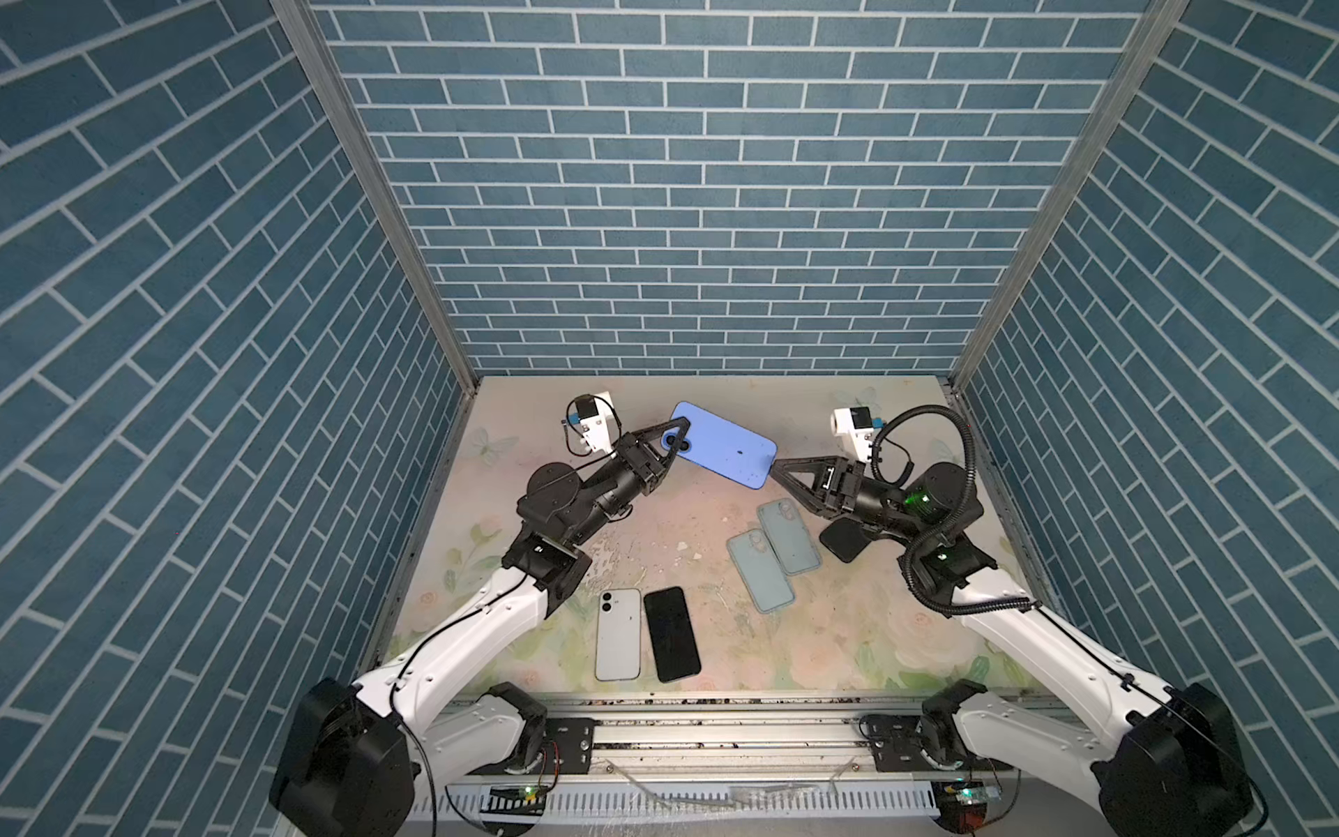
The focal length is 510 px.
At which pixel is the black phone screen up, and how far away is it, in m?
(667, 613), 0.893 m
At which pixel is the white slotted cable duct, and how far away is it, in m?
(733, 800), 0.715 m
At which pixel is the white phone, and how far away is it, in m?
(618, 612), 0.884 m
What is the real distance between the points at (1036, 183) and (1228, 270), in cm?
37.1
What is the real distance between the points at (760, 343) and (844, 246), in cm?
28.1
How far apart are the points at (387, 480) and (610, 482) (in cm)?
57.3
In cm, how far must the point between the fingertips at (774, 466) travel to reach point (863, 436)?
12.5
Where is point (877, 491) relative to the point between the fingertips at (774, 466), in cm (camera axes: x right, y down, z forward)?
12.0, 2.7, -3.4
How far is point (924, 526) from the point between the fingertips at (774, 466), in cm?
18.6
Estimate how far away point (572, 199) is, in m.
0.931
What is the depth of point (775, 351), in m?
1.213
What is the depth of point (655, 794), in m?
0.717
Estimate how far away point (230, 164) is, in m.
0.619
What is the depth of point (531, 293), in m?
1.087
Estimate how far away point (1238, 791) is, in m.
0.415
